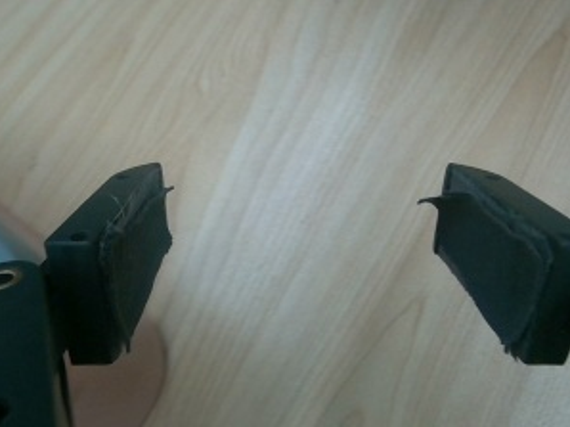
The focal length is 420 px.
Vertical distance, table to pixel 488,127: 0.000 m
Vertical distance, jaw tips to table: 0.073 m
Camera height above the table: 0.174 m
